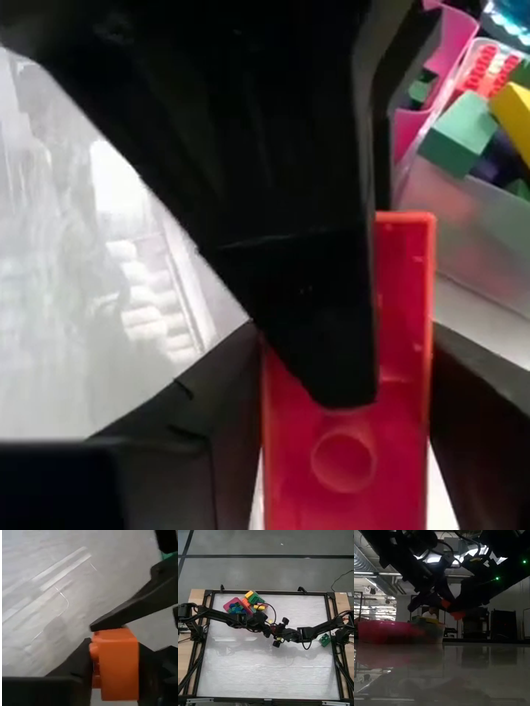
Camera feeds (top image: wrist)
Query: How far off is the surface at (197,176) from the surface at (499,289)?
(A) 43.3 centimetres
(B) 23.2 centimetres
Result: (B)
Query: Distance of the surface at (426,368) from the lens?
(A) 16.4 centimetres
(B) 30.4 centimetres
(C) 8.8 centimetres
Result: (C)
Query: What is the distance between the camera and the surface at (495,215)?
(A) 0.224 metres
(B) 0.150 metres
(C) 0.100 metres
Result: (A)
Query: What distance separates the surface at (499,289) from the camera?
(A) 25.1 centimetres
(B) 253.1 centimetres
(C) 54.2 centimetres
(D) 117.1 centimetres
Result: (A)
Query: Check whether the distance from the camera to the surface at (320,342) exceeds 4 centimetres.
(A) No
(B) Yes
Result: (B)
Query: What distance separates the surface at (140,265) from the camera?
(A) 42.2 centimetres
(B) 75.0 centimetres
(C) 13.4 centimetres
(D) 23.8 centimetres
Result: (D)
